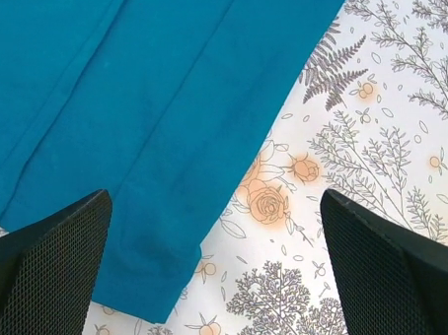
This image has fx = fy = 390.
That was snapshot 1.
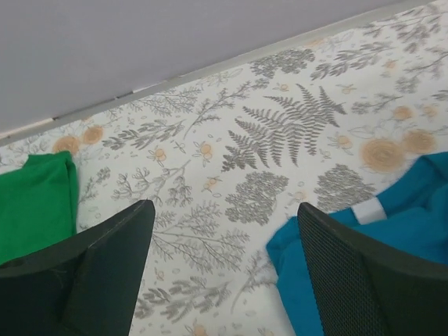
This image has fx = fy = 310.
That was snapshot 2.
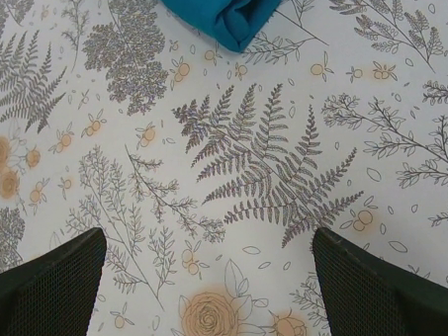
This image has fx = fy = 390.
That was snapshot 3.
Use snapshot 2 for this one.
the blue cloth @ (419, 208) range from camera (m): 0.259
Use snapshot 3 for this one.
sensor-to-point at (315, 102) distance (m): 0.267
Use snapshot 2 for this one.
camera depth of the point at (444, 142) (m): 0.312
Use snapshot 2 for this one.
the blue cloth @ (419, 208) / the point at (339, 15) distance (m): 0.287
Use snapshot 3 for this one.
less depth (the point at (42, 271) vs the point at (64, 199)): point at (42, 271)
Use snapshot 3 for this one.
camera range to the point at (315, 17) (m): 0.282
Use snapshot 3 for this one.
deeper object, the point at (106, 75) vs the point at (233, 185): point at (106, 75)
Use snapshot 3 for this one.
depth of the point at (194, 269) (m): 0.275
